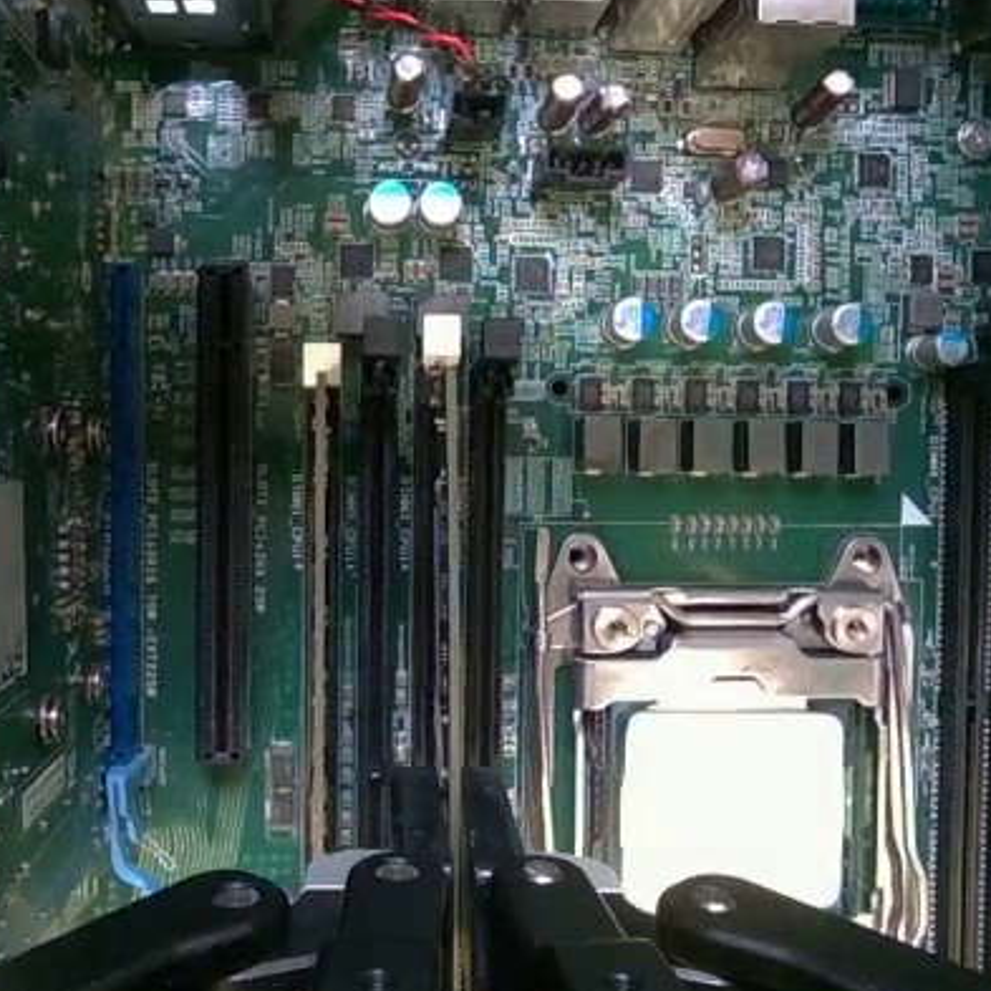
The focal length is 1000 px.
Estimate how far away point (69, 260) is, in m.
0.150
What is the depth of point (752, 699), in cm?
18.6
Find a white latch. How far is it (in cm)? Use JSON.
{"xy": [442, 334], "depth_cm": 17.0}
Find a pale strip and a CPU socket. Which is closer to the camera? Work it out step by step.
Pale strip: at (318, 614), depth ≈ 16.0 cm
CPU socket: at (732, 714), depth ≈ 18.5 cm
Depths: 16.0 < 18.5
Closer: pale strip
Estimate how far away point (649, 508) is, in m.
0.190
